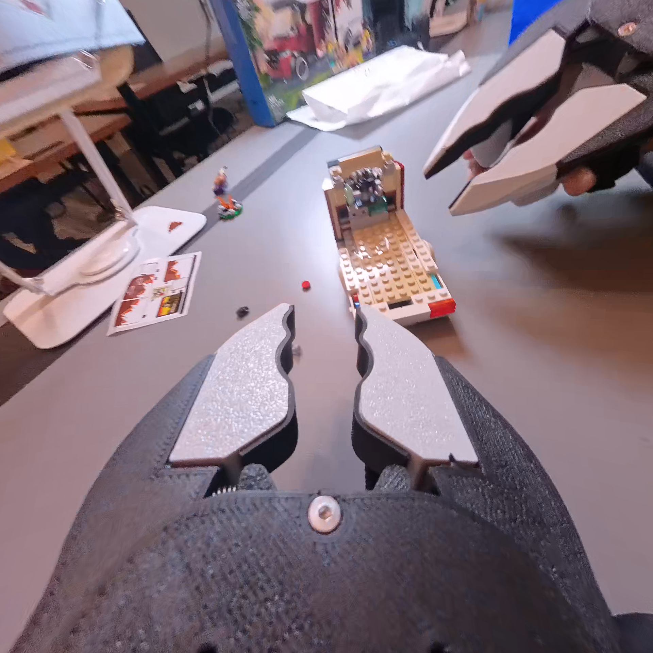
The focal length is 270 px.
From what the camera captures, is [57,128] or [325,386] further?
[57,128]

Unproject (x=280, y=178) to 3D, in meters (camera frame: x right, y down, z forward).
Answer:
(-0.064, -0.207, 0.384)

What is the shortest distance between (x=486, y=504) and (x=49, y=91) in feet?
1.27

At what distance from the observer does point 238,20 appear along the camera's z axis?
0.41m

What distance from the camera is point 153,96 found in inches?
53.54

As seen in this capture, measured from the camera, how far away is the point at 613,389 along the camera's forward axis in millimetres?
143

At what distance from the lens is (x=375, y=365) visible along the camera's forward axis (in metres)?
0.09

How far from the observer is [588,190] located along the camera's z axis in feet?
0.53

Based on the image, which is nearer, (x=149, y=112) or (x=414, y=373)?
(x=414, y=373)

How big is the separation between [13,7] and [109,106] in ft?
4.94

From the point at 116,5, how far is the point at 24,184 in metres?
1.30

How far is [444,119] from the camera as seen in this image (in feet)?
1.24

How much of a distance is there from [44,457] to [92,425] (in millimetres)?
35

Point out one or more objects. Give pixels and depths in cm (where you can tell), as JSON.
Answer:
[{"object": "sticker sheet", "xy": [155, 293], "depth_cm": 28.4}, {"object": "red stud", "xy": [305, 284], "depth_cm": 23.9}, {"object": "table", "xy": [228, 330]}]

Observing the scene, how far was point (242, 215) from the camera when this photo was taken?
0.35 m

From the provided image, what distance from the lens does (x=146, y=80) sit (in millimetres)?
1350

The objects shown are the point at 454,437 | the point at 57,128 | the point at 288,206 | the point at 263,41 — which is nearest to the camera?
the point at 454,437

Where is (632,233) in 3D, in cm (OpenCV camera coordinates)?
(22.1, -6.7, 19.8)
